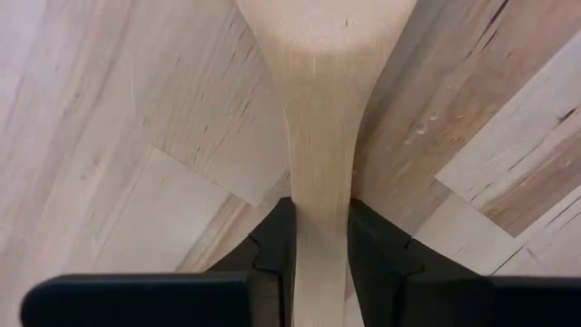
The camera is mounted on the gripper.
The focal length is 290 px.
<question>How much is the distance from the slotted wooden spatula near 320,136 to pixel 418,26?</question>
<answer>Somewhere around 3.9 centimeters.</answer>
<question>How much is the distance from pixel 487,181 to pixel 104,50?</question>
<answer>Somewhere around 12.1 centimeters.</answer>
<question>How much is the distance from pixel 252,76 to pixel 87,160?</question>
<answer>Somewhere around 6.0 centimeters.</answer>
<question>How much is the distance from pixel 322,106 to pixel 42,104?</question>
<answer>Somewhere around 8.4 centimeters.</answer>
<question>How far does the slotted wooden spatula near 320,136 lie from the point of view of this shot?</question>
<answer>Roughly 8.6 centimeters.</answer>
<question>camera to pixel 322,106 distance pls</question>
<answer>About 8.3 centimeters from the camera.</answer>
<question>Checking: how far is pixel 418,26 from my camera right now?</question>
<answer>Close to 7.6 centimeters.</answer>
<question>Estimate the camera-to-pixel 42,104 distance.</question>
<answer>Close to 8.7 centimeters.</answer>
